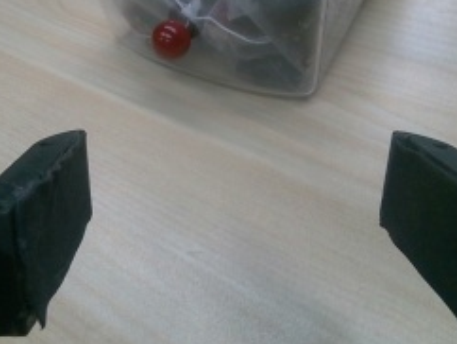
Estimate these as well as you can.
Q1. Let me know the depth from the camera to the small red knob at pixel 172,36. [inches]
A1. 6.9 inches

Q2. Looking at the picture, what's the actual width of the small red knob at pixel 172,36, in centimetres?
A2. 1.7 centimetres

